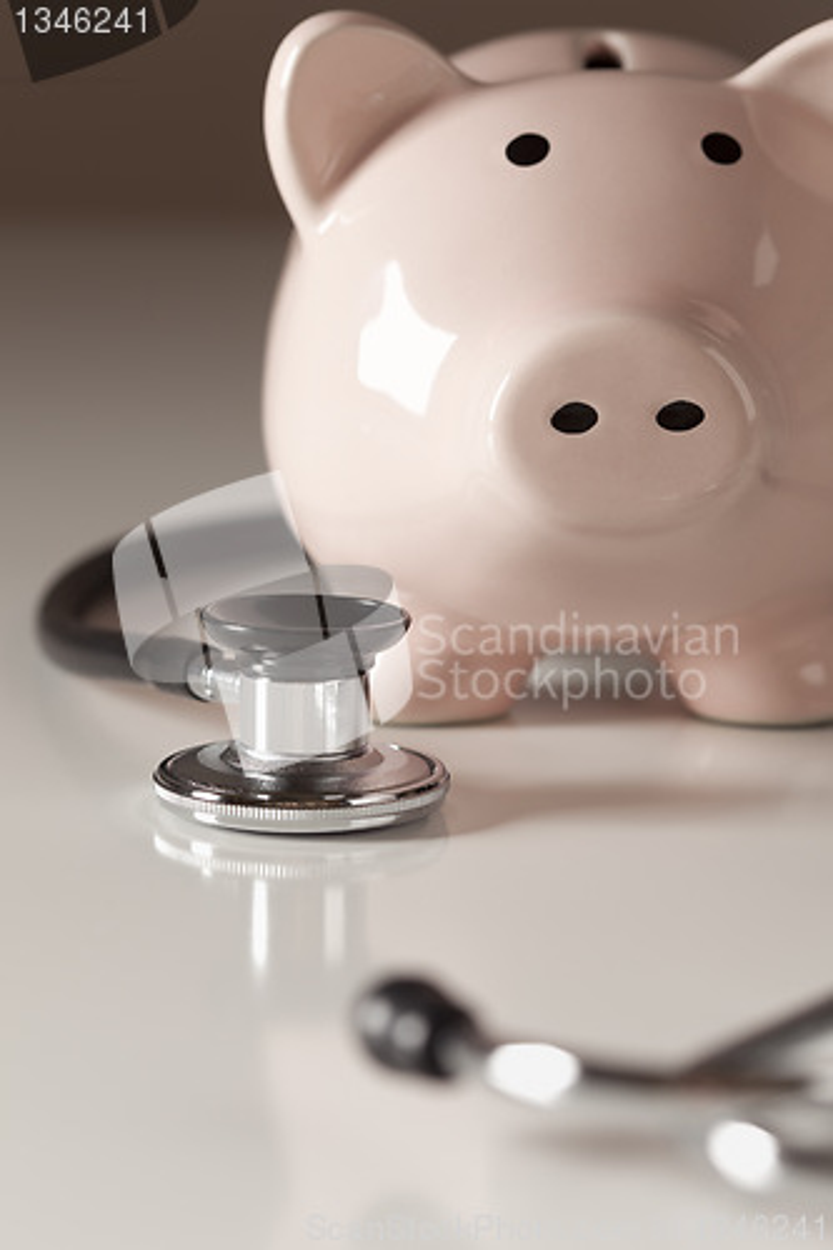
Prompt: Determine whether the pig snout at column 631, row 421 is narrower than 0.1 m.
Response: Yes.

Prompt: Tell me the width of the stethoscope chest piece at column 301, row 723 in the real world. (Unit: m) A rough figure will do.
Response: 0.05 m.

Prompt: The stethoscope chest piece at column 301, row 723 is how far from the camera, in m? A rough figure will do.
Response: 0.58 m.

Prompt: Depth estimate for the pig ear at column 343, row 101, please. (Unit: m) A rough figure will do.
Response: 0.62 m.

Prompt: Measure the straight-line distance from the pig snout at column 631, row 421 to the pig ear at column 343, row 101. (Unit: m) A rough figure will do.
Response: 0.08 m.

